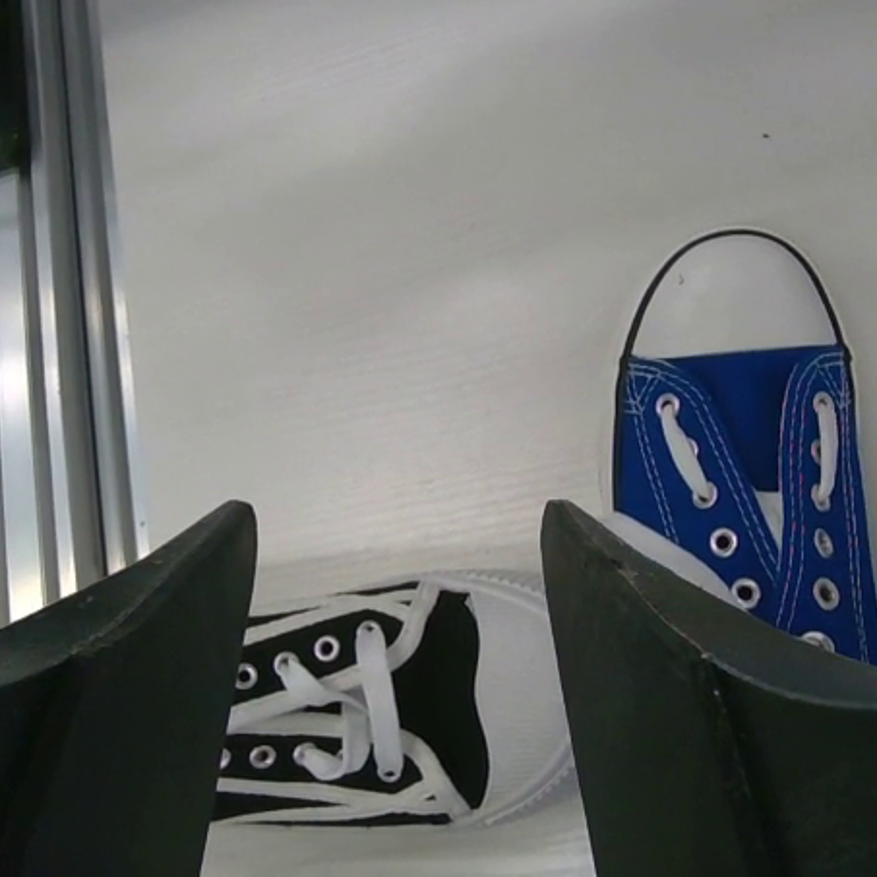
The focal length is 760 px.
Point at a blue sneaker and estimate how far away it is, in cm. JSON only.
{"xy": [736, 484], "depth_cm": 25.1}
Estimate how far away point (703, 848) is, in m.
0.072
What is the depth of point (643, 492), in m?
0.271
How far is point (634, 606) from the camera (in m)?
0.094
